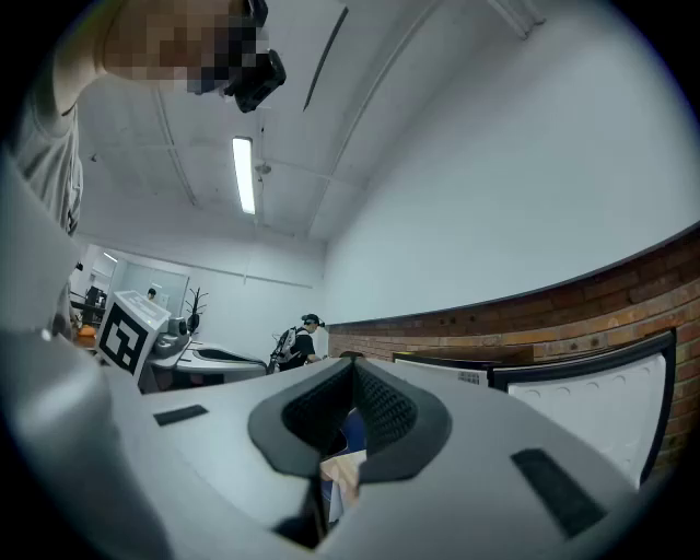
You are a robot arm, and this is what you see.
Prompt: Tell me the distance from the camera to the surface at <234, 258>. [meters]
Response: 2.6 metres

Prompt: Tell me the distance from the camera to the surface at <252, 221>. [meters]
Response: 2.9 metres

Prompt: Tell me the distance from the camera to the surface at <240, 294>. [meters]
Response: 2.5 metres

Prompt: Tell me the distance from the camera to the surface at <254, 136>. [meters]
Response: 1.4 metres

